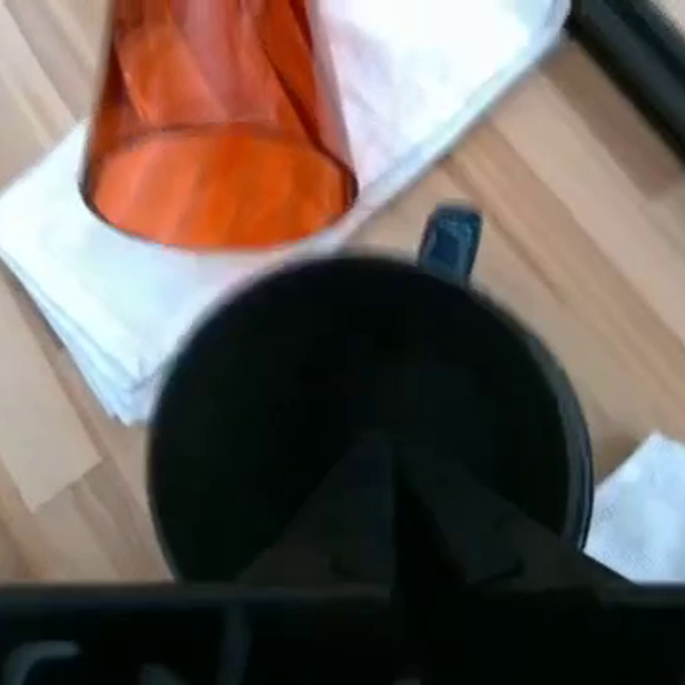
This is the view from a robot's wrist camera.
Q1. With 5 centimeters more along my pointing direction, would I still be short of the orange tumbler located at <212, 115>? Answer in JSON.
A1. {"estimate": true}

Q2. how far left or right do the fingers have to go to be in line with the orange tumbler located at <212, 115>
Measure in centimetres. Answer in JSON. Use signs: + is right.
A2. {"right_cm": -4.6}

Q3. The orange tumbler located at <212, 115> - up or down from the tool axis in the wrist image? Answer in JSON.
A3. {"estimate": "up"}

